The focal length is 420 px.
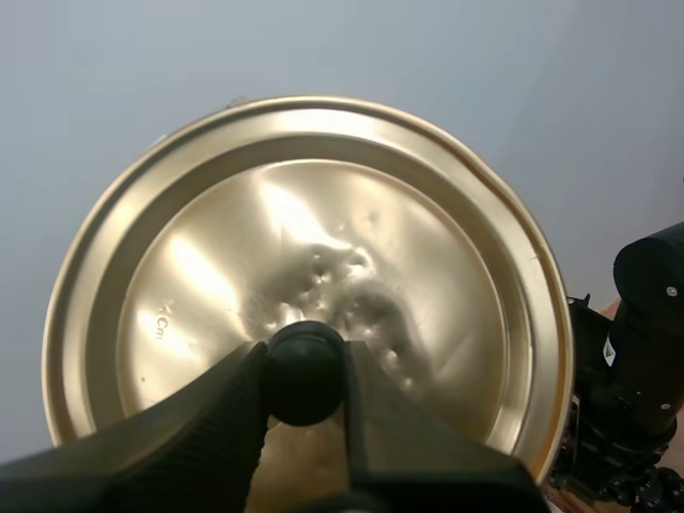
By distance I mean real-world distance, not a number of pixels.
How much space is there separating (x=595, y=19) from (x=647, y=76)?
0.112 metres

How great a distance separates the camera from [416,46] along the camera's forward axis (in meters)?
0.366

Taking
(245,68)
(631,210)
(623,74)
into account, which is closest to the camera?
(245,68)

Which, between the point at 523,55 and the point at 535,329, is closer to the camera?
the point at 535,329

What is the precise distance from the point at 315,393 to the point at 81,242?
0.312ft

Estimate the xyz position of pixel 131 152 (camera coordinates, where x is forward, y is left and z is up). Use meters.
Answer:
(0.317, 0.167, 0.079)

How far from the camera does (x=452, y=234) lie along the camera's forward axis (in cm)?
14.8

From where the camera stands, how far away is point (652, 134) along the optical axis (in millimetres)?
516

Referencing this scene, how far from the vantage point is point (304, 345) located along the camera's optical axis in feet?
0.387

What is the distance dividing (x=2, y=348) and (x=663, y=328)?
1.587 feet

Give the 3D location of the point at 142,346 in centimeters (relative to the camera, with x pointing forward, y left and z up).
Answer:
(14.6, 7.3, -3.2)

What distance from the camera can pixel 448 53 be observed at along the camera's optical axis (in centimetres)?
37.9

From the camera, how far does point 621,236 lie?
1.872 ft

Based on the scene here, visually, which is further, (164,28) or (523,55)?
(523,55)

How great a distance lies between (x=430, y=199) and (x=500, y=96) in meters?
0.327

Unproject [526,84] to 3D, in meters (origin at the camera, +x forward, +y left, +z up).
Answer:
(0.422, -0.181, 0.175)

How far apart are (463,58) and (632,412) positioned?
1.077ft

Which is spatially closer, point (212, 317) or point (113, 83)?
point (212, 317)

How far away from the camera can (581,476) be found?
0.328 meters

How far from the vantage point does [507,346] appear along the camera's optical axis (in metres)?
0.147

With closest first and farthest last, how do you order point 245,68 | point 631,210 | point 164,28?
point 164,28
point 245,68
point 631,210

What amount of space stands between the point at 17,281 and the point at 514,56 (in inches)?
18.87

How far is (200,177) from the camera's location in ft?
0.479
